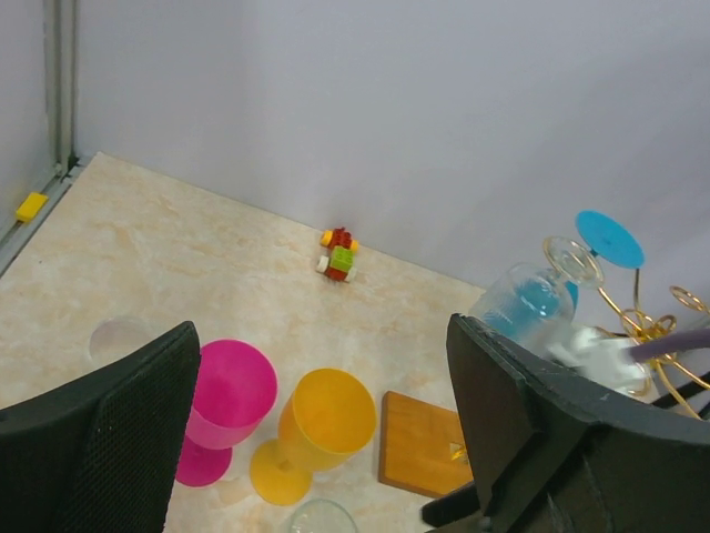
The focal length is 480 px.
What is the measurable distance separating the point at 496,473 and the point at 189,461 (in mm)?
474

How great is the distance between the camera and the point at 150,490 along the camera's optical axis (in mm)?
103

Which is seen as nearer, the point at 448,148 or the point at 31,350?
the point at 31,350

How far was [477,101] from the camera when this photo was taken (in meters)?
0.68

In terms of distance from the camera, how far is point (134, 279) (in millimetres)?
622

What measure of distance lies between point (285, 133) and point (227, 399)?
0.43 metres

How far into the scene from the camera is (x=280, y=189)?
0.79 m

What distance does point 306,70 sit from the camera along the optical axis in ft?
2.14

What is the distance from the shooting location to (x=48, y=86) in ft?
2.08

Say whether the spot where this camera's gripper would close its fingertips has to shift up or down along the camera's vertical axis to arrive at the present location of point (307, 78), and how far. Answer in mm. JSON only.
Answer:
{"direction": "up", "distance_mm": 279}

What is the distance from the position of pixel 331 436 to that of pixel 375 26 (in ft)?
1.62

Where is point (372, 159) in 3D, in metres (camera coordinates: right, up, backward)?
(0.026, 0.166, -0.746)

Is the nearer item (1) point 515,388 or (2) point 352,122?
(1) point 515,388

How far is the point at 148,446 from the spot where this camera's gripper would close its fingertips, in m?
0.06

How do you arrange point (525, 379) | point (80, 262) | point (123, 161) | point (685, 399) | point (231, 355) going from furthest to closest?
point (123, 161)
point (685, 399)
point (80, 262)
point (231, 355)
point (525, 379)

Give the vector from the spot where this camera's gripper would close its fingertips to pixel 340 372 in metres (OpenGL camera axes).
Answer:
(-0.007, -0.082, -0.312)

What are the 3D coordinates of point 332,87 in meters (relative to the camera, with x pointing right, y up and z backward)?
(-0.032, 0.250, -0.666)

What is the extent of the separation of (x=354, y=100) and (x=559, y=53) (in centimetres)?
27.4

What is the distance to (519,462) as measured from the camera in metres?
0.10

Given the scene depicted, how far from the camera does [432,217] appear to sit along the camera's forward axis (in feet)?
2.70

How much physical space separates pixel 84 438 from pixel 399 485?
57.1 cm

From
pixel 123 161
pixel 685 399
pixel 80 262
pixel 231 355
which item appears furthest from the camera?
pixel 123 161

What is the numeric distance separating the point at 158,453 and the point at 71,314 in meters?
0.53

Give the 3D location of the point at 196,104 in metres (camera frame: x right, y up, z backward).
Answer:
(-0.232, 0.236, -0.688)

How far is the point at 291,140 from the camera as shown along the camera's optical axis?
0.73 meters

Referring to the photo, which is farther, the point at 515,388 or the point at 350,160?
the point at 350,160

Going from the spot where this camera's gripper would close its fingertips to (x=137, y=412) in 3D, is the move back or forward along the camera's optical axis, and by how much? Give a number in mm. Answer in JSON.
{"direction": "back", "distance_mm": 54}
